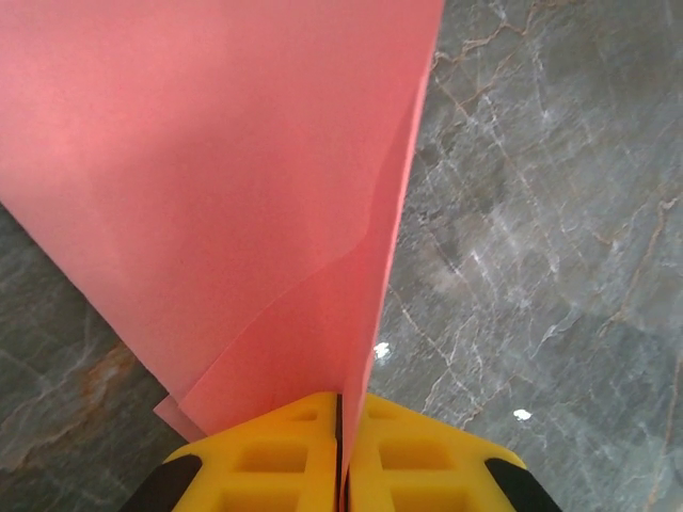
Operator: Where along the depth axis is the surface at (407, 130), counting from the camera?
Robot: 3.8 inches.
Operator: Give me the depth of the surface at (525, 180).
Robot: Somewhere near 4.8 inches.
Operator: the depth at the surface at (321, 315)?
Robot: 3.6 inches or so.
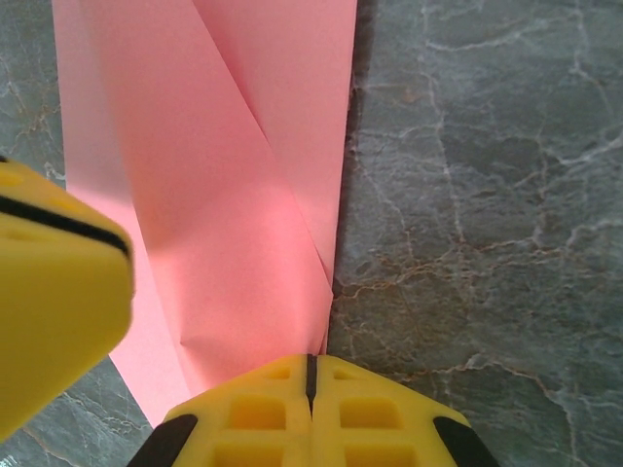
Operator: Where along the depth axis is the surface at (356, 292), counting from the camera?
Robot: 3.3 inches.
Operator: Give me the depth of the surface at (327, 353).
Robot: Somewhere near 3.6 inches.
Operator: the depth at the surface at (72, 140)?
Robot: 4.5 inches or so.
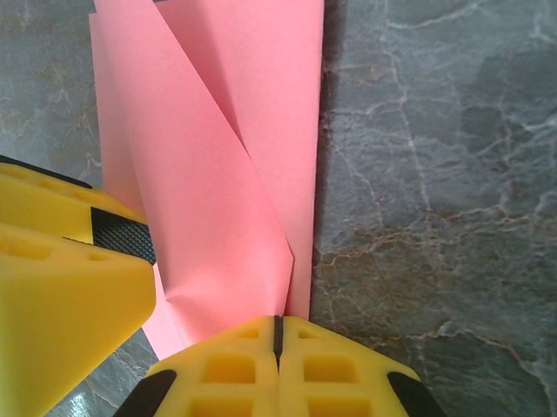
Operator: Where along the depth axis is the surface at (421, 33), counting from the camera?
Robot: 2.4 inches.
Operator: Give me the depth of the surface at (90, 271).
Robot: Somewhere near 2.8 inches.
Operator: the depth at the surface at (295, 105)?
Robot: 3.0 inches or so.
